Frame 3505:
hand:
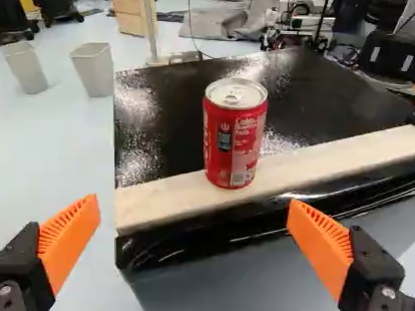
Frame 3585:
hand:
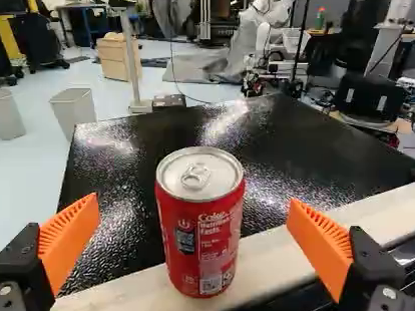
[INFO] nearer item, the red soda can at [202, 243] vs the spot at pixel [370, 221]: red soda can at [202, 243]
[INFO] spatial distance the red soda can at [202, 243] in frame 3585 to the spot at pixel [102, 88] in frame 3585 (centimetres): 350
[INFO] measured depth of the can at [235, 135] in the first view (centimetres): 21
